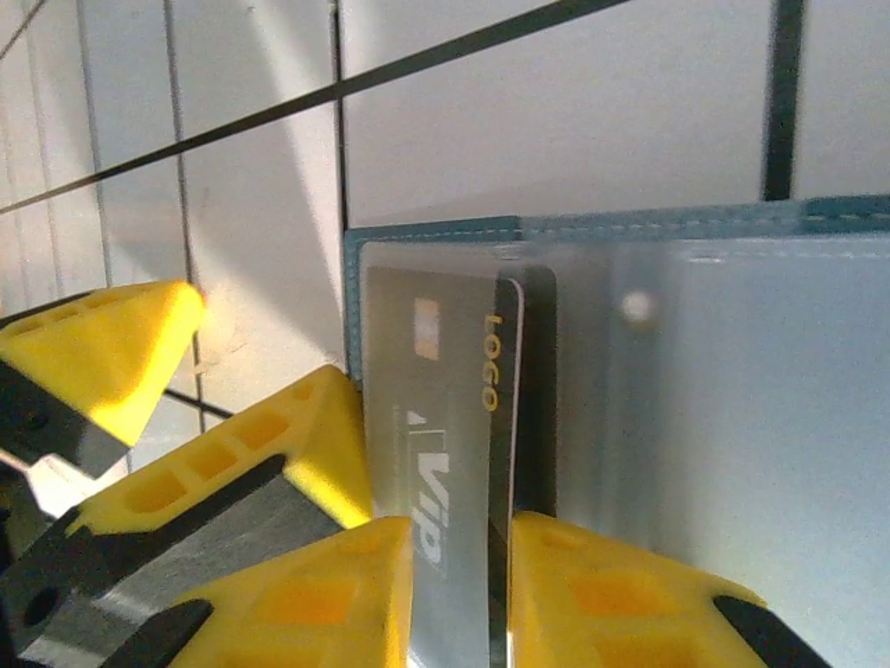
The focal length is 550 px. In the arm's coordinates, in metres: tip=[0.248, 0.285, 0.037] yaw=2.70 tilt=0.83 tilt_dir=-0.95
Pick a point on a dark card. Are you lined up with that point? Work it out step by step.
Dark card: pixel (445, 419)
Spot straight below the gripper: (476, 532)
Error right in the image: about -0.008 m
Error up in the image: about 0.019 m
Image right, in the arm's axes = (cos(yaw), sin(yaw)) = (cos(2.70), sin(2.70)) = (-0.904, 0.427)
Image up, in the arm's axes = (-sin(yaw), cos(yaw)) = (-0.427, -0.904)
Move = error right * image right + error up * image up = -0.008 * (-0.904, 0.427) + 0.019 * (-0.427, -0.904) = (-0.001, -0.021) m
Target = tip + move = (0.248, 0.285) + (-0.001, -0.021) = (0.247, 0.264) m
Length of the move = sqrt((-0.001)^2 + (-0.021)^2) = 0.021 m
Lined up (within 0.02 m)? 0.021 >= 0.02, so no
